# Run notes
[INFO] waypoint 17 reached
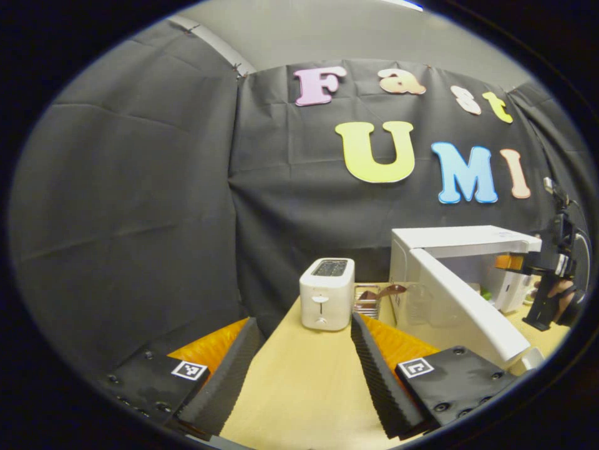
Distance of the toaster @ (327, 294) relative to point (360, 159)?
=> 61.5 cm
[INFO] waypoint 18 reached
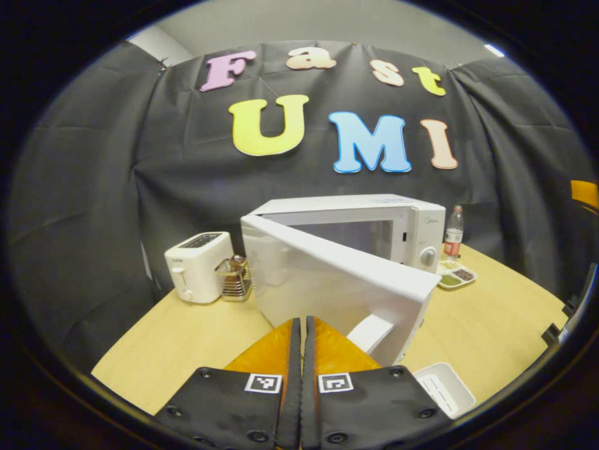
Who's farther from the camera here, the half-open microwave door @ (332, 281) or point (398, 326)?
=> The half-open microwave door @ (332, 281)
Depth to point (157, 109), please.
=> 65.5 cm
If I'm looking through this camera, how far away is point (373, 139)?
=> 75.8 cm
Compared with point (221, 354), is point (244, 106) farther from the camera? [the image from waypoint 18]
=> Yes
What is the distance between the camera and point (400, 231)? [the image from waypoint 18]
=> 39.6 cm
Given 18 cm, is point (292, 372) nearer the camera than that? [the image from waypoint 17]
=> No
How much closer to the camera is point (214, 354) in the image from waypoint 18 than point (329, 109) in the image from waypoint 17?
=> 51.1 cm
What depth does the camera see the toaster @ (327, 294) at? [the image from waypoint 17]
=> 45.3 cm
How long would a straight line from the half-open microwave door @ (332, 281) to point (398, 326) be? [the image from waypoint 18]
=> 7.0 cm
